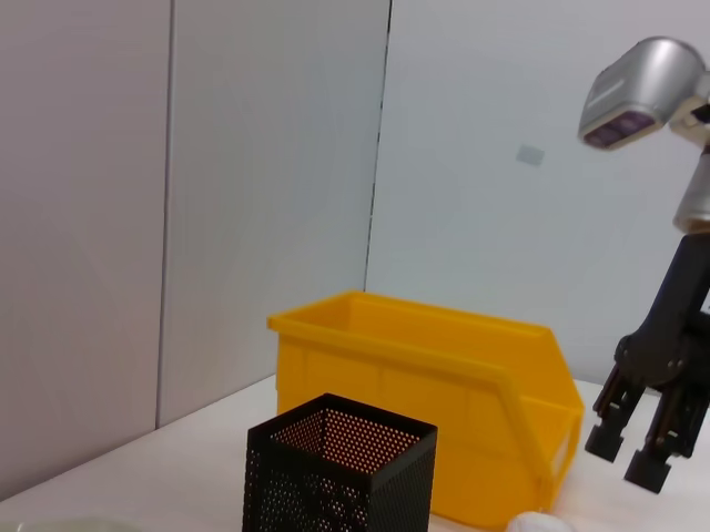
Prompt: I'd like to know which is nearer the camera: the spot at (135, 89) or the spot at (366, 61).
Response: The spot at (135, 89)

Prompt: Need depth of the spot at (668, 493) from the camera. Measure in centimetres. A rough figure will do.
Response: 54 cm

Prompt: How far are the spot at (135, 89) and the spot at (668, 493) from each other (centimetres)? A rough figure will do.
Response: 51 cm

